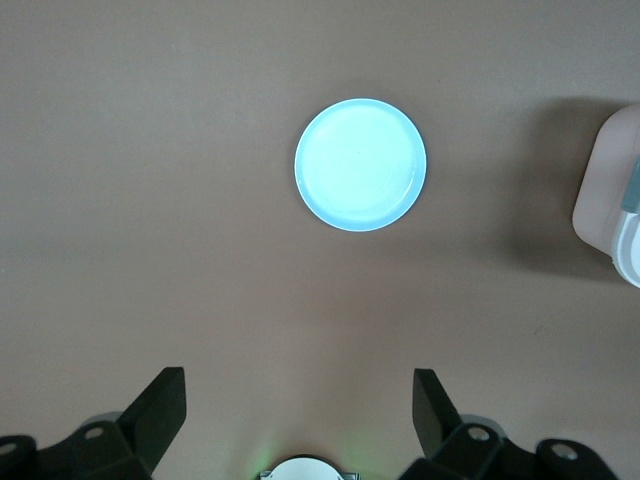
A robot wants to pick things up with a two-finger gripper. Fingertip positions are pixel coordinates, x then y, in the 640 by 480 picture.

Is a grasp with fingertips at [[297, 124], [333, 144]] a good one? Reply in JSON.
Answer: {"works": true}

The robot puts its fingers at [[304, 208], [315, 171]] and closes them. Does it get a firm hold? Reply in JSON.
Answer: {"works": false, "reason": "slips"}

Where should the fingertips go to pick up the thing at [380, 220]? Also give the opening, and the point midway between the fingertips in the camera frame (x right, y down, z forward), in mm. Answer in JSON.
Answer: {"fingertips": [[286, 155], [330, 154]], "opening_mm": 64, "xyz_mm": [-21, -128, 559]}

